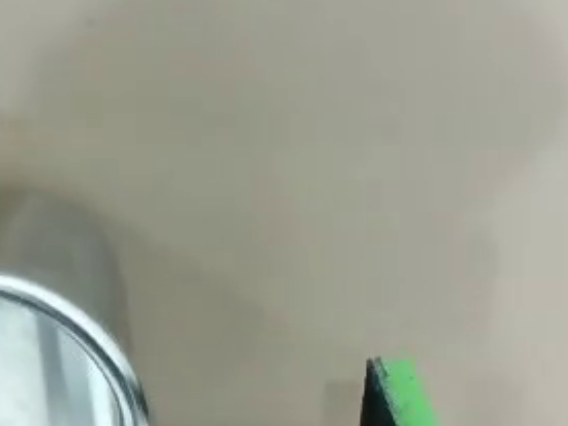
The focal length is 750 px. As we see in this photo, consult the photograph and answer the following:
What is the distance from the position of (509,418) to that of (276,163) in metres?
0.093

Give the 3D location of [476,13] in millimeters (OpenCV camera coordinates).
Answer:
(40, -40, 146)

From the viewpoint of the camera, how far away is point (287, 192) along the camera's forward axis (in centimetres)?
15.4

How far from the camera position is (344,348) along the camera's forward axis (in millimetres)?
169

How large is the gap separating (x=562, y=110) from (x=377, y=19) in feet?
0.154

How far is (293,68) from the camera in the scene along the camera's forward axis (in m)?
0.145

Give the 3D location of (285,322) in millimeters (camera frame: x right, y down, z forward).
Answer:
(0, 24, 165)

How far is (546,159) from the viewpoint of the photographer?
159 millimetres

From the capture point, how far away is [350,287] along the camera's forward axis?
0.537 ft

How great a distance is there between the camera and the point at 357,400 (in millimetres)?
175

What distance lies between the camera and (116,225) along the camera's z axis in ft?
0.498

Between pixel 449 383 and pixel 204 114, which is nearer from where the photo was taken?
pixel 204 114

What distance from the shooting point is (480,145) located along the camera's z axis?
0.512 feet

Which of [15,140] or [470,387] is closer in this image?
[15,140]

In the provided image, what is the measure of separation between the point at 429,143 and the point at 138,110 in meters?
0.060

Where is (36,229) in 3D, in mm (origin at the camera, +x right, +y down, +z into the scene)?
(-50, 3, 145)

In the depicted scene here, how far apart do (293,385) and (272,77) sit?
0.072 meters

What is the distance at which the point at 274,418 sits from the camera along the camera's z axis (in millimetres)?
174

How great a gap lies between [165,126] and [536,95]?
7.8cm

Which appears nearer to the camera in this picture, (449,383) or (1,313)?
(1,313)
